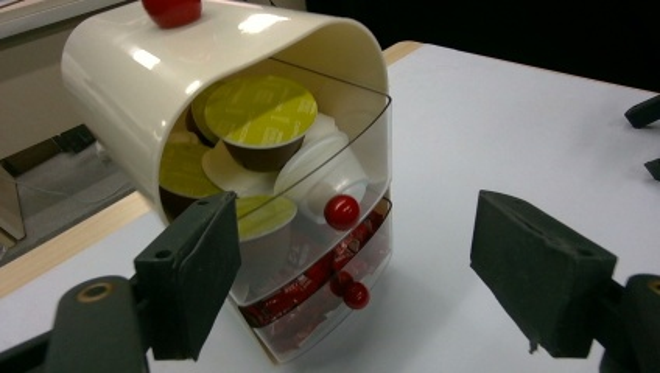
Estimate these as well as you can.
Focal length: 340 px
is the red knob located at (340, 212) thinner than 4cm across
yes
